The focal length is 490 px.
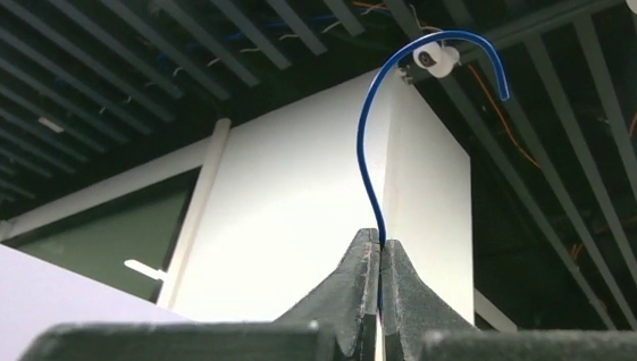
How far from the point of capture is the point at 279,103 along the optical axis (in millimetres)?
1815

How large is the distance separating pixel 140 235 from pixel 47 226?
86.3 centimetres

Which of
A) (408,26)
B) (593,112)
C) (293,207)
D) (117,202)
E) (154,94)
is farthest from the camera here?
(117,202)

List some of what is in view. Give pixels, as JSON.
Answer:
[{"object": "short blue cable", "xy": [360, 135]}]

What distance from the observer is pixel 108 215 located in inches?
89.60

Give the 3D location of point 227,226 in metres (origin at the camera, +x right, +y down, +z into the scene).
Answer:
(-0.282, 0.146, 1.609)

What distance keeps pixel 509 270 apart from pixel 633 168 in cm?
125.8

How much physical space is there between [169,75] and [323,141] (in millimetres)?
666

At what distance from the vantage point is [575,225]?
7.114 ft

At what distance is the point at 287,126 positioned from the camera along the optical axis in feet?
5.625

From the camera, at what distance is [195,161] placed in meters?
1.996

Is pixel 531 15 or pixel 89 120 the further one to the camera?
pixel 89 120

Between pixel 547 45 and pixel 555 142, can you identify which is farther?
pixel 555 142

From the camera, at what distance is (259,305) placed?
132.8 cm

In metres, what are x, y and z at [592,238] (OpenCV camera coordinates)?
(1.346, 0.289, 2.255)

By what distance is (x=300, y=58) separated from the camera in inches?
65.04

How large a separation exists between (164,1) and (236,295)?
0.862m

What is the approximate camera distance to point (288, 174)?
5.110 feet
